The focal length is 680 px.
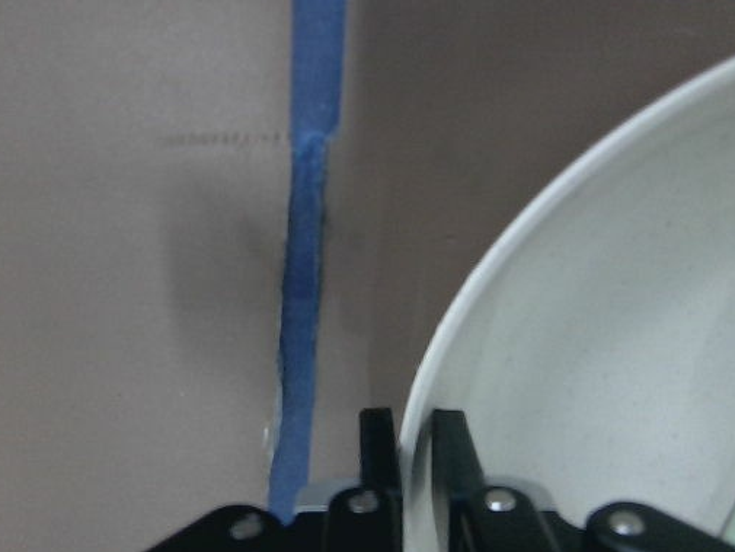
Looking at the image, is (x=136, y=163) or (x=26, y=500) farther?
(x=26, y=500)

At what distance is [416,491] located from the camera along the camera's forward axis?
0.151 m

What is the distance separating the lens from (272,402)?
16.7 cm

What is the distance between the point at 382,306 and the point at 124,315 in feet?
0.193

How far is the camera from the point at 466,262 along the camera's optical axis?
15.4cm

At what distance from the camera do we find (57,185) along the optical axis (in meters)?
0.141

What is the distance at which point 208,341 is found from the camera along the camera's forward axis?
159 millimetres

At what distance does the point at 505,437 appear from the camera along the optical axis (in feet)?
0.569

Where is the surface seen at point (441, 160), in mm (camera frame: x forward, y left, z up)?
(144, -16, 24)

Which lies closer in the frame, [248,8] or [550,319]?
[248,8]

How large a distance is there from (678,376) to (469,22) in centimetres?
10.1

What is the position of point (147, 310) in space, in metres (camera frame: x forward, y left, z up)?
(0.155, 0.050, -0.008)

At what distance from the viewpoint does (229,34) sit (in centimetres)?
13.1

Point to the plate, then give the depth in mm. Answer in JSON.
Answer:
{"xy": [616, 335], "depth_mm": 165}

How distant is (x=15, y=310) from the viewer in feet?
0.501

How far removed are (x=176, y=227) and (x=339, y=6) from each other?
5.7 cm

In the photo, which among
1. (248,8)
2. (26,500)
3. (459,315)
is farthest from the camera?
(26,500)

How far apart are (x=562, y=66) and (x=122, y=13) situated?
86mm
